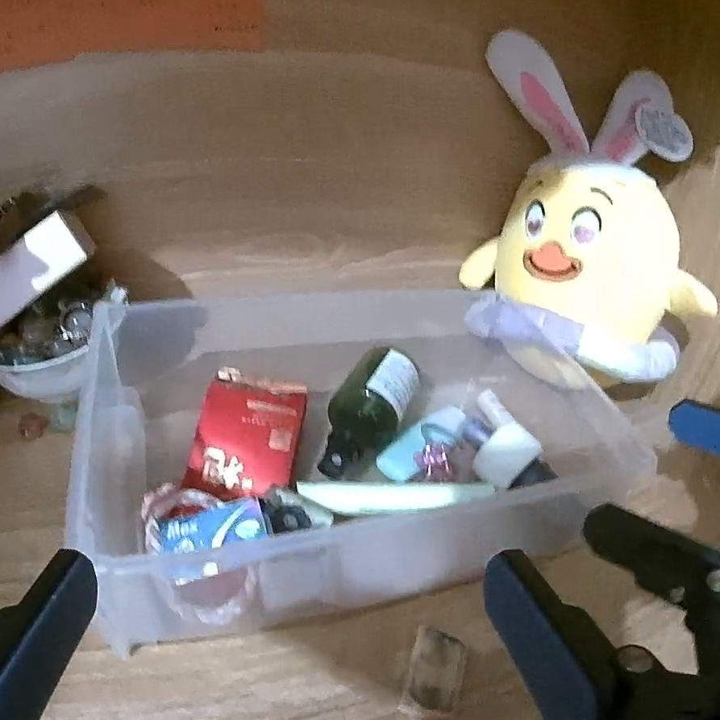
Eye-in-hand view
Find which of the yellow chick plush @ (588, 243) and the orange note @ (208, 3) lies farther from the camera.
yellow chick plush

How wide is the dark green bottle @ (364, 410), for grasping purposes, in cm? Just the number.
4.1

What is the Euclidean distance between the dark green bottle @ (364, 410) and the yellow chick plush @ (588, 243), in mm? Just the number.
195

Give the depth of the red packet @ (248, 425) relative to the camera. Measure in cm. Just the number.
26.5

